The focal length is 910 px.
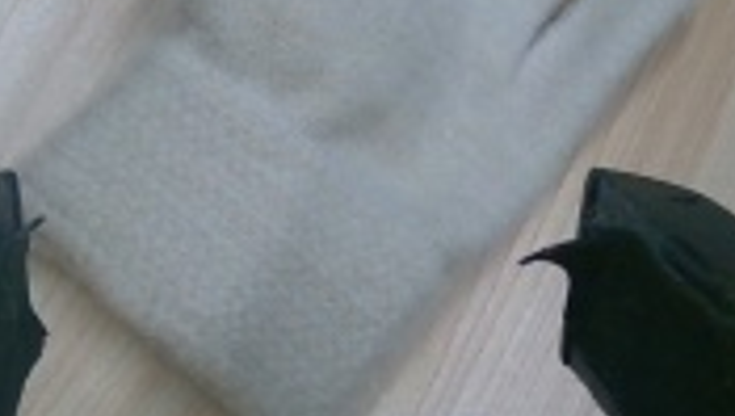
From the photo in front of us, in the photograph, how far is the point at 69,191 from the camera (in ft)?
0.54

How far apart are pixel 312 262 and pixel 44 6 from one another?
3.26 inches

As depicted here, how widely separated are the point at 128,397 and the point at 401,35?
0.10 metres

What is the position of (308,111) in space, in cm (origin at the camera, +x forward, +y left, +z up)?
(18.6, 1.2, 2.0)

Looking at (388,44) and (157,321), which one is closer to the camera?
(157,321)

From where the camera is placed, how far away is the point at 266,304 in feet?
0.55

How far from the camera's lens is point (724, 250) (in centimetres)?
9.0

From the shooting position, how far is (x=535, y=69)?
0.22m

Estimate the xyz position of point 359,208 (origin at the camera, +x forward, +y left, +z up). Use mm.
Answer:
(183, 2, 0)

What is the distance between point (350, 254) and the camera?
177 millimetres

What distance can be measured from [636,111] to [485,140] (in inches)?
1.72

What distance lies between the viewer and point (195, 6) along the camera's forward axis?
18.3cm

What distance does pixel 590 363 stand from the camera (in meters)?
0.10

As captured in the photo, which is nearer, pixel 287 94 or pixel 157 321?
pixel 157 321

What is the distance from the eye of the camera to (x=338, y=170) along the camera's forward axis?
0.18 meters

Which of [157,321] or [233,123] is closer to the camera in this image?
[157,321]

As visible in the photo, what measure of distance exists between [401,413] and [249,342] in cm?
3.6

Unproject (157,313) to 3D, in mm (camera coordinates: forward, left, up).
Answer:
(160, 38, -19)

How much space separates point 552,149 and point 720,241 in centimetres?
12.6

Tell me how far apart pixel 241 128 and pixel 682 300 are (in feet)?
0.36

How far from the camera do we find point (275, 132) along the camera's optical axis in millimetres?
182
